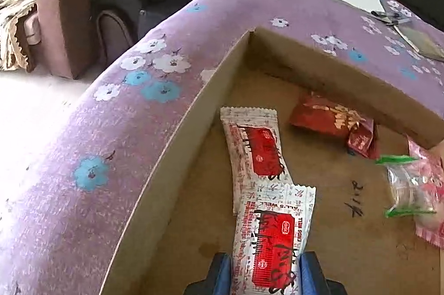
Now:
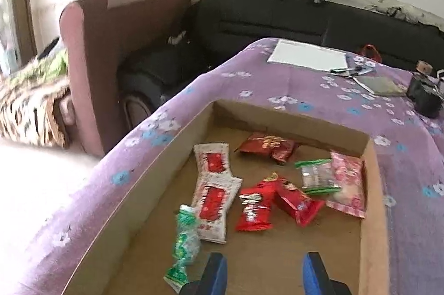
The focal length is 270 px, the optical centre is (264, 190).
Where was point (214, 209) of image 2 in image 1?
[280, 259]
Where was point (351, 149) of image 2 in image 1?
[423, 136]
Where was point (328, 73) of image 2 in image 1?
[368, 13]
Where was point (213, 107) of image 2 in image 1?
[249, 40]
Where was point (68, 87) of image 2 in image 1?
[34, 4]
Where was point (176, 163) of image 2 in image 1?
[193, 146]
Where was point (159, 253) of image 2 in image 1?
out of view
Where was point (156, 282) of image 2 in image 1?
out of view
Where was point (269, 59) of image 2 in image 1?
out of view
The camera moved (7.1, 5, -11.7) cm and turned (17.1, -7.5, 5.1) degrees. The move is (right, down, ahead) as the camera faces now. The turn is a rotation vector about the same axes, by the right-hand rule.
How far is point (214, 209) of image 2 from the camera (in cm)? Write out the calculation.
Match in image 1: (280, 259)
Lens distortion: small
Without the rotation = (280, 259) rotated by (-17.1, 7.5, -5.1) degrees = (332, 354)
Parallax in y = 354 - 209 = 145 px
Pixels from centre = 354 - 190 = 164 px
Depth = (focal length * move down - pixels from centre * move ahead) / parallax = (270 * 5 - 164 * (-11.7)) / 145 = (1350 - (-1918.8)) / 145 = 3268.8 / 145 = 22.5 cm
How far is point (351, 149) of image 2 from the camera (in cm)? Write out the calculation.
Match in image 1: (423, 136)
Lens distortion: too large to triangulate
Depth ≈ 32.0 cm
